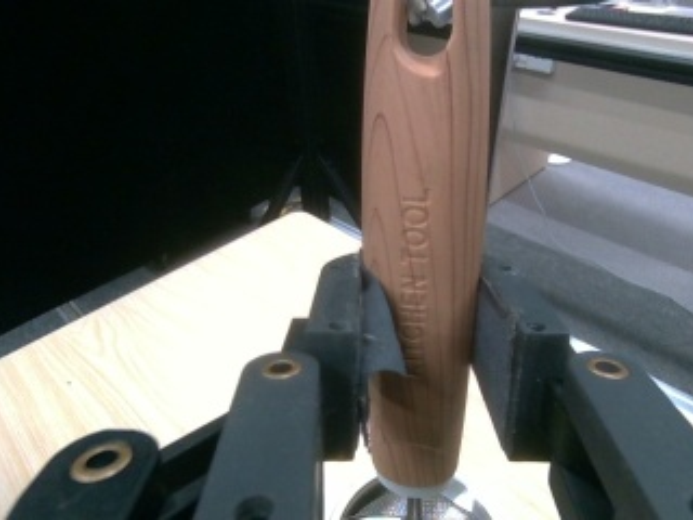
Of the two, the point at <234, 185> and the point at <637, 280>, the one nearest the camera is the point at <234, 185>.
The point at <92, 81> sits 1096 millimeters from the camera.
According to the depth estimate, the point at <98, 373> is 518 millimeters from the camera.
